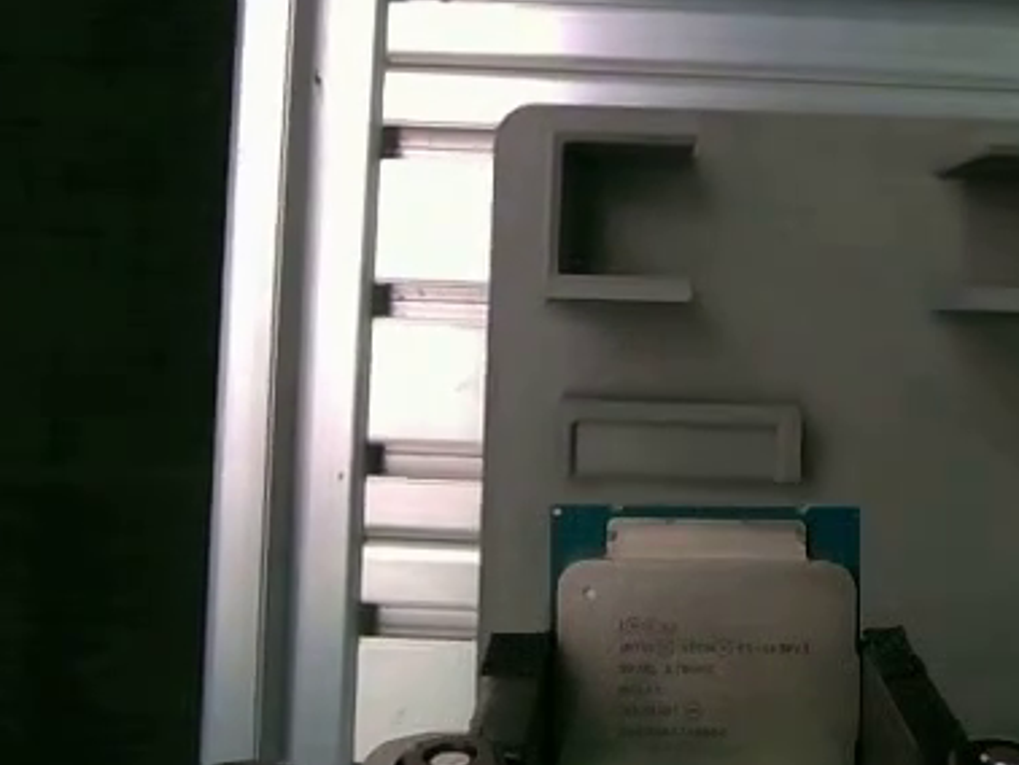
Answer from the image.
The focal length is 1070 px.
Give your best guess for how wide the grey fixture block at [618, 440] is. (Unit: cm) A rough figure will do. Tell me briefly. Answer: Looks like 2cm.
What's the depth of the grey fixture block at [618, 440] in this frame (cm)? A rough figure will do. Tell me briefly. Answer: Around 25cm.
The grey fixture block at [618, 440] — real length (cm)? A rough figure will do. Answer in a sentence. Answer: My estimate is 6cm.
